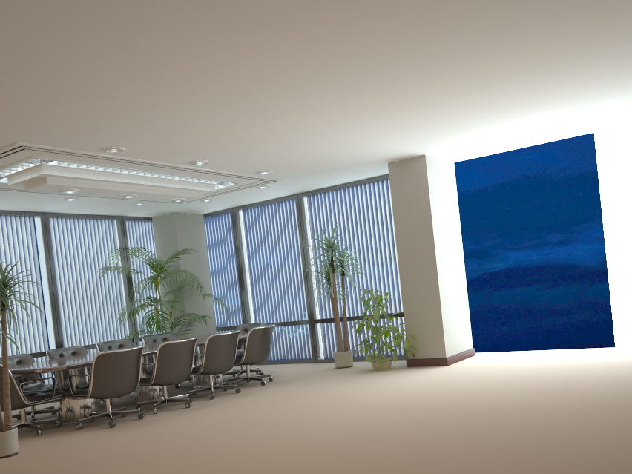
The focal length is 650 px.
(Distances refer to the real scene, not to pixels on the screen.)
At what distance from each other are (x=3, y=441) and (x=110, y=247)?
281 inches

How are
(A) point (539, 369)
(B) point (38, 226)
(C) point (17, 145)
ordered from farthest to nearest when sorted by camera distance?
(B) point (38, 226) > (A) point (539, 369) > (C) point (17, 145)

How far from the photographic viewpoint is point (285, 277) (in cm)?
1204

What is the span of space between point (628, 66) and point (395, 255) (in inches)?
202

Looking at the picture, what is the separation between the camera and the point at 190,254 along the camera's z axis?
463 inches

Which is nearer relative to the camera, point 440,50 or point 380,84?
point 440,50

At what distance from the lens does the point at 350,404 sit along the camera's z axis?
6930 mm

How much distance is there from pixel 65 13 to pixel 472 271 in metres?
32.5

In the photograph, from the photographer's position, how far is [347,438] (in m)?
5.32

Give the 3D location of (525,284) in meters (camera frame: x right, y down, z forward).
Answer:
(10.94, 2.50, 34.30)

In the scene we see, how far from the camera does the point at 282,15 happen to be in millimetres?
4401

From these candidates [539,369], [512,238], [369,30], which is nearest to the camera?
[369,30]

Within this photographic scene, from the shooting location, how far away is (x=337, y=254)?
1143 centimetres

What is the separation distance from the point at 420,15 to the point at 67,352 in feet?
22.7

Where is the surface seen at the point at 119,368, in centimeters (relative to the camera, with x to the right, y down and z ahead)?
(-218, 146, 713)

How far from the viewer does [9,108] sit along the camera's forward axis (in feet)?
18.2

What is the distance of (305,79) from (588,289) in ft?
103

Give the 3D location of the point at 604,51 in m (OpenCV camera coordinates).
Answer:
(2.48, -1.58, 5.90)

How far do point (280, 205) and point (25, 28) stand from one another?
26.6ft

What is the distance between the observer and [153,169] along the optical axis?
8497 mm

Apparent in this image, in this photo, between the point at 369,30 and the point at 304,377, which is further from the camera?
the point at 304,377

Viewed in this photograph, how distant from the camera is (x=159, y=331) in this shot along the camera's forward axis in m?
12.6

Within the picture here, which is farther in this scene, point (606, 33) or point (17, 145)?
point (17, 145)
